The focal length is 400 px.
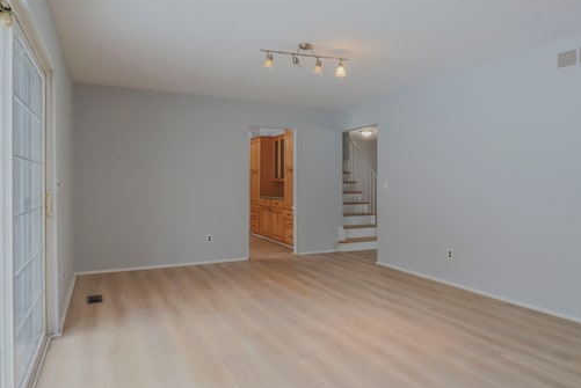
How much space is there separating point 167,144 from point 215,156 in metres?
0.71

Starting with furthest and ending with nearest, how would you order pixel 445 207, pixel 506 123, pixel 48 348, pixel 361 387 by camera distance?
pixel 445 207, pixel 506 123, pixel 48 348, pixel 361 387

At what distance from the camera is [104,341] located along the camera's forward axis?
3.10m

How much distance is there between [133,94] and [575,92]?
512 cm

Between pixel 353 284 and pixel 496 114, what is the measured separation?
8.05 feet

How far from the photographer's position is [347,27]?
3.32 metres

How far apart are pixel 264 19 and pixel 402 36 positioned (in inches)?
48.9

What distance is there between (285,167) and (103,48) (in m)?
4.10

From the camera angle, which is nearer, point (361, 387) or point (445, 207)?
point (361, 387)

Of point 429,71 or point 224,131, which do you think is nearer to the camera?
point 429,71

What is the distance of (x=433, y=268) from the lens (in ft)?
16.3

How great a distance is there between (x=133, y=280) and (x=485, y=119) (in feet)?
14.7

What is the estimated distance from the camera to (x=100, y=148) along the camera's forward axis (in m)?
5.39

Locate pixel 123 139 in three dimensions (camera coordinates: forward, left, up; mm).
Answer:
(5513, 2272, 746)

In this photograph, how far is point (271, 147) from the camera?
921cm

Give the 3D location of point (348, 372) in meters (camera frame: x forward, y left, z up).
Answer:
(2.56, -0.37, -1.12)

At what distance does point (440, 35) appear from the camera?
3475mm

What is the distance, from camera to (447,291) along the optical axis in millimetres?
4456

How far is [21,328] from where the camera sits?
2.29 metres

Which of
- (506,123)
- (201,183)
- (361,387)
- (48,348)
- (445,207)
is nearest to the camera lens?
(361,387)

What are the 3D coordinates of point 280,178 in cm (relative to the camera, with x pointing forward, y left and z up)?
(885, 23, 34)

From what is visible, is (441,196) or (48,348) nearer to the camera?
(48,348)

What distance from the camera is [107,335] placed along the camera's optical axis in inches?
127
